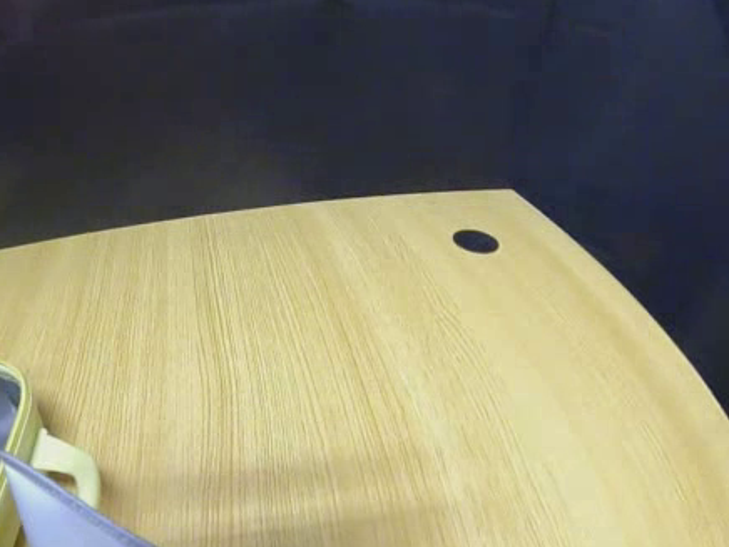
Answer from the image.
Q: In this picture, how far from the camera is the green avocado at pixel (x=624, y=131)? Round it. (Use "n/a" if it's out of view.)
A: n/a
